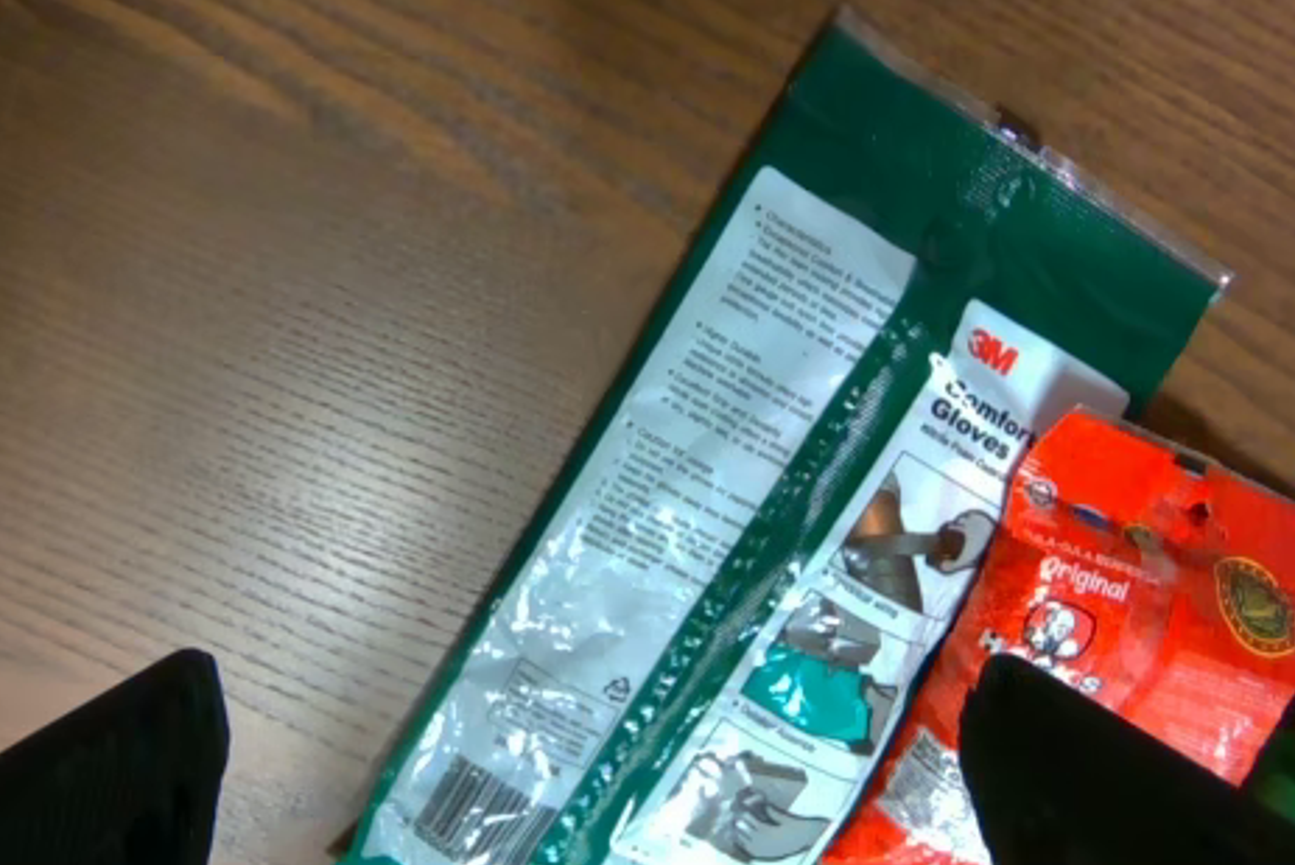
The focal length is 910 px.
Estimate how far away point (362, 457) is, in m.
0.27
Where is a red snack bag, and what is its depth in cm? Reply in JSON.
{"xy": [1162, 586], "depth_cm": 24.9}
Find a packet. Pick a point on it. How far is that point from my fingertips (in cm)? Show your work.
Where the fingertips would meet: at (579, 703), depth: about 9.5 cm
Packet: at (921, 298), depth: about 25.1 cm
Forward = object depth - fingertip depth = 25.1 - 9.5 = 15.6 cm
Right of the fingertips: about 9.3 cm
Down from the fingertips: about -5.7 cm
Total distance = sqrt(forward^2 + right^2 + down^2) = sqrt(15.6^2 + 9.3^2 + (-5.7)^2) = 19.0 cm
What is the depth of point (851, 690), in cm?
26.8
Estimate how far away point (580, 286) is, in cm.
25.7
